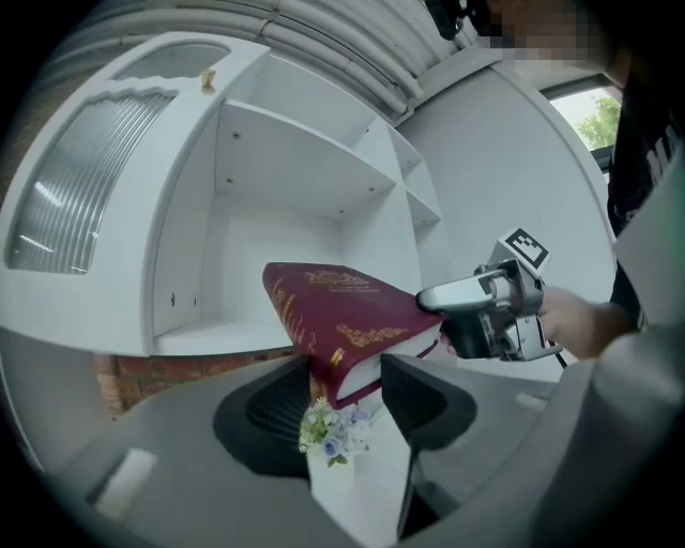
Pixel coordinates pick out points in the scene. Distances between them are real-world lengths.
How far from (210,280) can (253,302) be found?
0.105m

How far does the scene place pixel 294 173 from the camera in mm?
311

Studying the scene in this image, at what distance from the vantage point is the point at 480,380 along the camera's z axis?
5.6 cm

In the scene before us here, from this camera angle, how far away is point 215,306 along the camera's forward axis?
0.287 metres

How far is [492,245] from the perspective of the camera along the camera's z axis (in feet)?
1.982

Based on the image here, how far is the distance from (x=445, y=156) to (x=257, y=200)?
1.077 m

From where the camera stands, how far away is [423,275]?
0.573 metres

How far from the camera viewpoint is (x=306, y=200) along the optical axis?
41.3cm

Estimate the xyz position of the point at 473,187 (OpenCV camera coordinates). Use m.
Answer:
(0.692, -0.462, 0.661)

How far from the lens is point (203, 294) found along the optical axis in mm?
275

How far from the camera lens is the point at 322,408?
28.5cm

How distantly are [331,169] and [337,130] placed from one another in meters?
0.323

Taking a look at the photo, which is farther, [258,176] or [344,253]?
[344,253]

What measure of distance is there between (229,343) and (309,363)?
8.8 cm

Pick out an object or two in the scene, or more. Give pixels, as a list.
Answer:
- book (343,320)

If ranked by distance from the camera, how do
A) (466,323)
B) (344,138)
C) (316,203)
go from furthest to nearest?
(344,138) > (316,203) > (466,323)

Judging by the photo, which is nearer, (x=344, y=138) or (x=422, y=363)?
(x=422, y=363)

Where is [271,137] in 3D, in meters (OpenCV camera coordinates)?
(-0.123, -0.234, 0.213)
